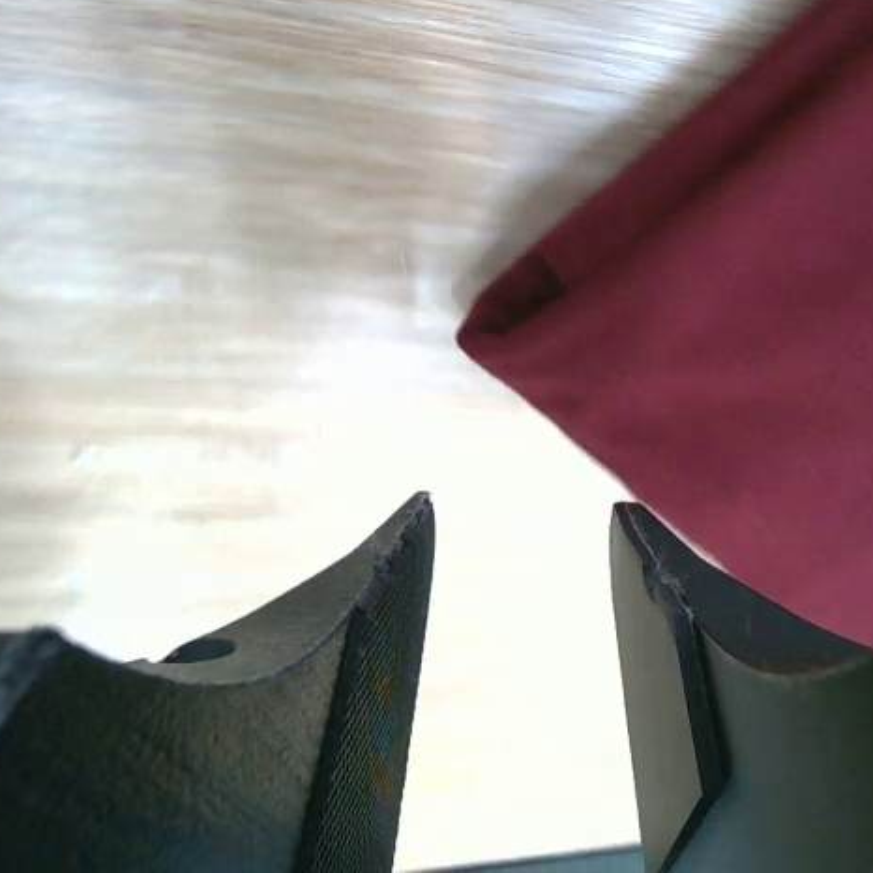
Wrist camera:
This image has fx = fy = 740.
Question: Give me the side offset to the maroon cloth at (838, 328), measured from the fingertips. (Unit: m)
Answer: Right 0.088 meters.

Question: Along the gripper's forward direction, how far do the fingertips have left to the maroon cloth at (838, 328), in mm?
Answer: 73 millimeters.

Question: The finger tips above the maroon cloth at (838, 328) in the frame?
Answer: No.

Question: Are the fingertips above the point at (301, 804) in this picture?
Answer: Yes.

